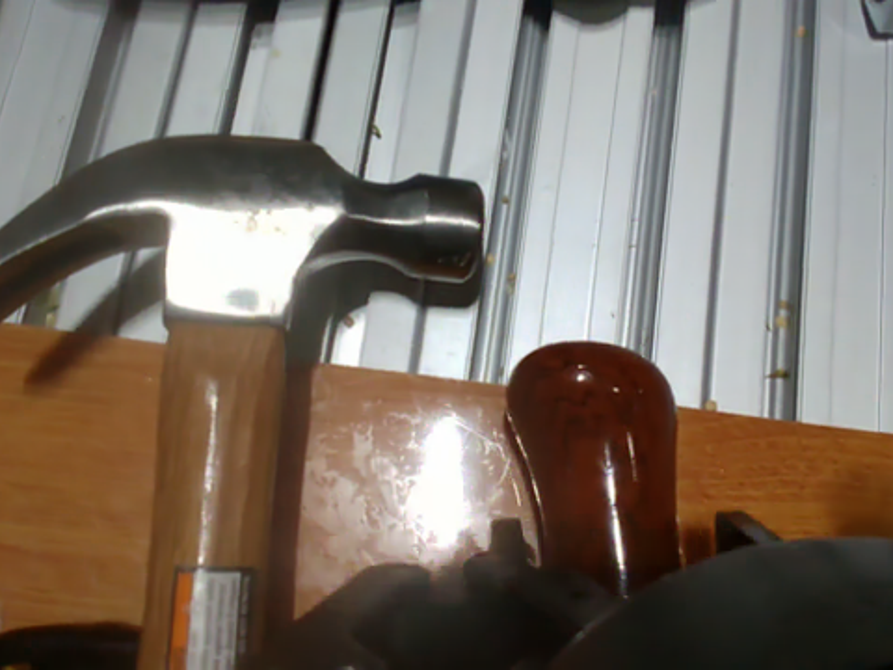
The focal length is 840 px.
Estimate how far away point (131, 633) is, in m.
0.229
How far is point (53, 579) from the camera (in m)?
0.238
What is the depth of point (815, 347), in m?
0.264
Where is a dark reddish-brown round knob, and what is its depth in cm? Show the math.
Pixel: (594, 415)
Edges: (527, 470), (674, 466)
Size in pixels = √((674 − 527)² + (470 − 466)²) = 147 px
Actual size ≈ 3.6 cm
Distance from the camera = focal length × actual size / size in pixels = 840 × 3.6 / 147 = 20.6 cm
